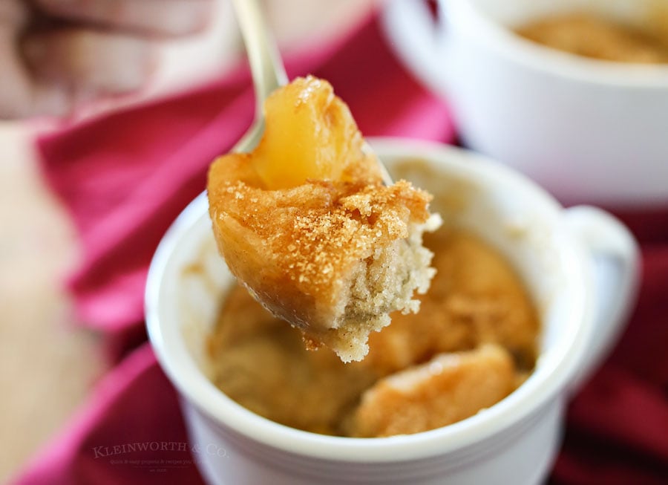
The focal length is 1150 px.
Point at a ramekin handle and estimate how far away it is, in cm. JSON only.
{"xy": [606, 280], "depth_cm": 25.6}
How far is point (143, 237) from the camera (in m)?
0.263
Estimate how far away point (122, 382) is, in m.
0.260
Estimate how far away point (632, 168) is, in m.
0.303
